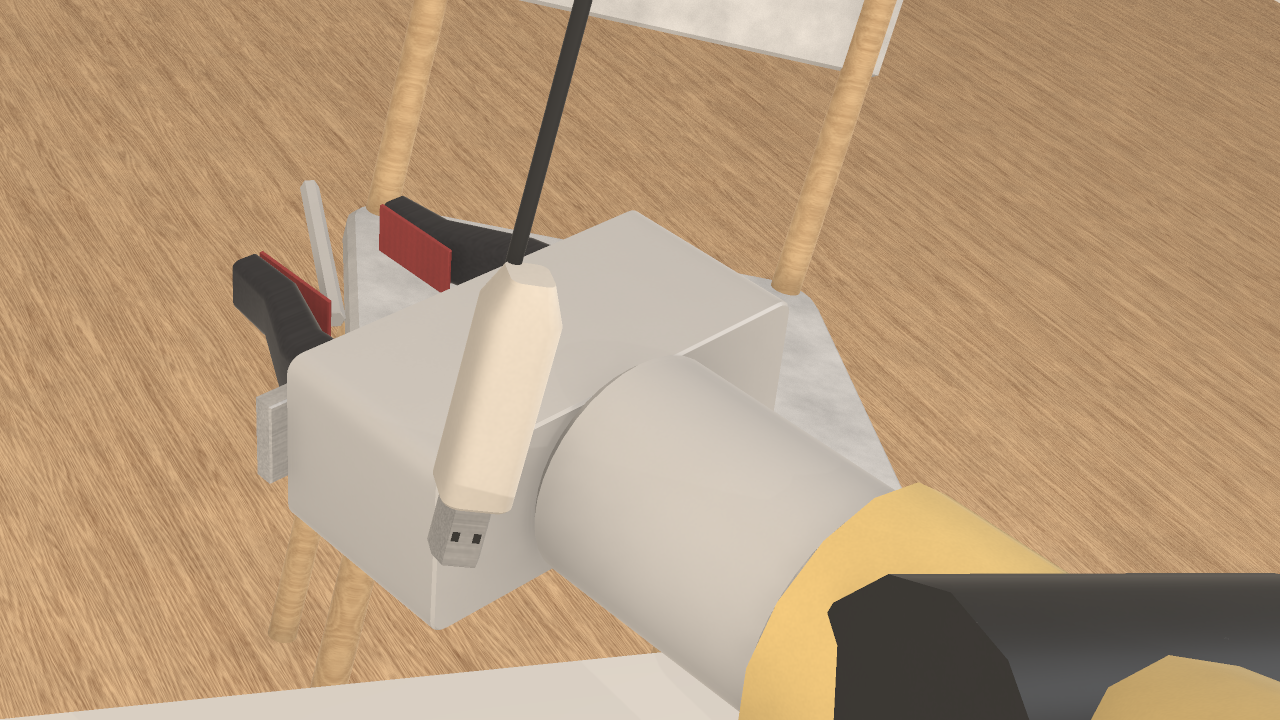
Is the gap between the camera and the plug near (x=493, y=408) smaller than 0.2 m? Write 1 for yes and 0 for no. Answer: 0
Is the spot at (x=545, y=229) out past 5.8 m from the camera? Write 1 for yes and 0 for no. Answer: 0
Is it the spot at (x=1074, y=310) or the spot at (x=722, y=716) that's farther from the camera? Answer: spot at (x=1074, y=310)
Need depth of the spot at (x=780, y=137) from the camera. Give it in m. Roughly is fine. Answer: 3.8
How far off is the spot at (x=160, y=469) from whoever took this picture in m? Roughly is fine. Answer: 2.3
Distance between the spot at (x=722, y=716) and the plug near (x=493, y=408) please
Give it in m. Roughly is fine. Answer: 0.5
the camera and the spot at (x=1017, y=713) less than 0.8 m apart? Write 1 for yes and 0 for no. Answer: 1
